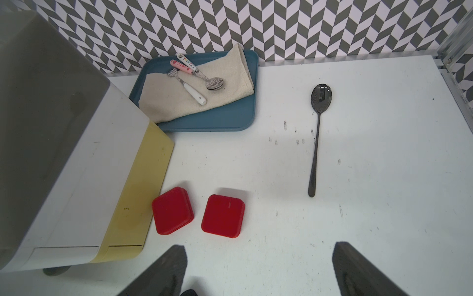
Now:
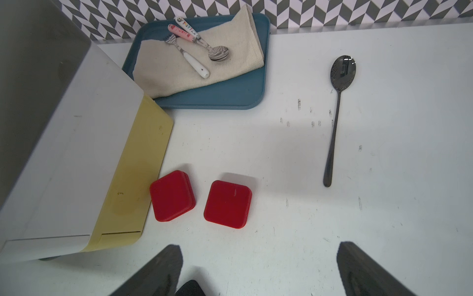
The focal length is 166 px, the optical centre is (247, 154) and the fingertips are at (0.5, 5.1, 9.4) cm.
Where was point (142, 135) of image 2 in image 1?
[146, 156]
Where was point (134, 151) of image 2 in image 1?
[139, 170]
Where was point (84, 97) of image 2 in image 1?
[102, 126]
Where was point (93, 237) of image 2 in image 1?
[101, 248]
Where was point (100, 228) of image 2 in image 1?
[108, 240]
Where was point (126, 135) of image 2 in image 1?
[133, 157]
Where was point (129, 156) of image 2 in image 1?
[135, 175]
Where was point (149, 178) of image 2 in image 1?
[151, 195]
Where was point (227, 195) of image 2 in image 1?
[223, 208]
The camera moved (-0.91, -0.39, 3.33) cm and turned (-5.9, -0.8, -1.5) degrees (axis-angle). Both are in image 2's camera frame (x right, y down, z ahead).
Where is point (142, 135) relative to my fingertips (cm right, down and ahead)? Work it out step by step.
In image 1: (146, 156)
Lens distortion: small
With the camera's turn undone = (146, 156) rotated by (5.9, 0.8, 1.5) degrees = (149, 136)
Parallax in x = 149 - 142 = 7 px, too small to triangulate
Depth by eye ≈ 23.3 cm
Right of the camera ≈ -15.0 cm
Down from the camera ≈ -2.5 cm
Offset = (right, down, depth) - fingertips = (-15.0, -2.5, 23.3) - (0.5, 5.1, 9.4) = (-15.5, -7.6, 13.9) cm
Would closing now pinch that exact spot? no
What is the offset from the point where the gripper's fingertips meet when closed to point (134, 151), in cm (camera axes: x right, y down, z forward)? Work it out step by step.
In image 1: (139, 170)
Lens distortion: small
With the camera's turn undone = (139, 170) rotated by (5.9, 0.8, 1.5) degrees = (143, 150)
Parallax in x = 143 - 134 = 9 px, too small to triangulate
Depth by eye ≈ 22.3 cm
Right of the camera ≈ -15.4 cm
Down from the camera ≈ -0.4 cm
Offset = (right, down, depth) - fingertips = (-15.4, -0.4, 22.3) - (0.5, 5.1, 9.4) = (-15.9, -5.5, 12.9) cm
Would closing now pinch that exact spot? no
